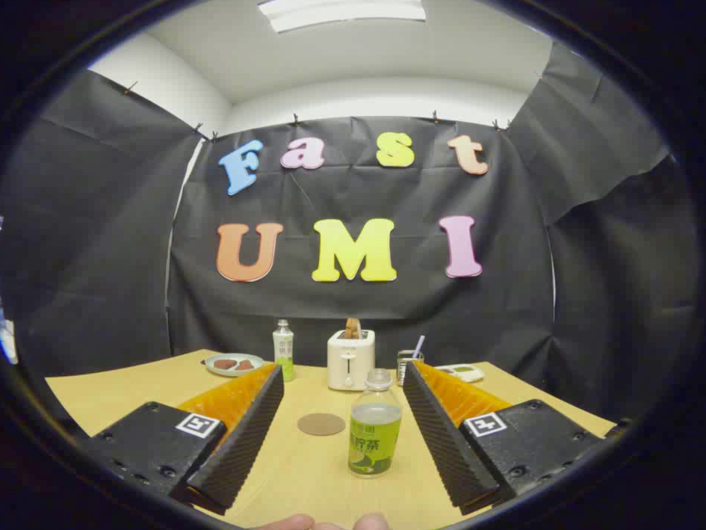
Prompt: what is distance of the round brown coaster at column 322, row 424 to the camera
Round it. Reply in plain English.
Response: The camera sees the round brown coaster at column 322, row 424 at a depth of 15 inches.

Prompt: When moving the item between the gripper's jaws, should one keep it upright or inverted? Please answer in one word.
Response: Upright

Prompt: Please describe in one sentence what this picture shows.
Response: A two-jawed gripper reaches over a wooden table holding bottles, a toaster and other items, in front of a black backdrop with colourful letters spelling "Fast UMI".

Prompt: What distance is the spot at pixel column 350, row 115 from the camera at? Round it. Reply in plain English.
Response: Relative to the camera, the spot at pixel column 350, row 115 sits at a depth of 44 inches.

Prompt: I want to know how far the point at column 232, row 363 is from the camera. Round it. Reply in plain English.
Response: As far as I can tell, the point at column 232, row 363 is 26 inches from the camera.

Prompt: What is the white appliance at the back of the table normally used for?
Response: Toasting bread

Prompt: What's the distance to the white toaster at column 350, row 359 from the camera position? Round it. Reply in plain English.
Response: Relative to the camera, the white toaster at column 350, row 359 sits at a depth of 23 inches.

